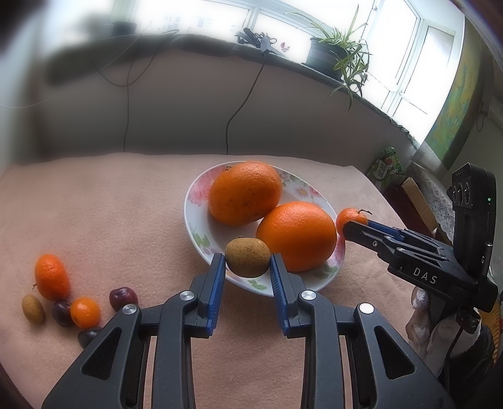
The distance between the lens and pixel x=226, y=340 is 12 cm.
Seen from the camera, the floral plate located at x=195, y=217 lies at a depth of 17 cm.
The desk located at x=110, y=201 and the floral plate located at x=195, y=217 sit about 11 cm from each other.
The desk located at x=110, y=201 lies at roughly 18 cm from the camera.
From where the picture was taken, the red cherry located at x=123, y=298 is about 11 cm away.
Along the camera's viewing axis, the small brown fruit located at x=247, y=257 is 11 cm out.
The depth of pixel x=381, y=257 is 13 cm.
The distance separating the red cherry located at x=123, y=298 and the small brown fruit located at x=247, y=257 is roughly 10 cm.
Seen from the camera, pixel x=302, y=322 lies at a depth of 7 cm.
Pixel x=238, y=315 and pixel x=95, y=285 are 13 cm apart.
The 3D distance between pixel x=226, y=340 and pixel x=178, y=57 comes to 43 cm.
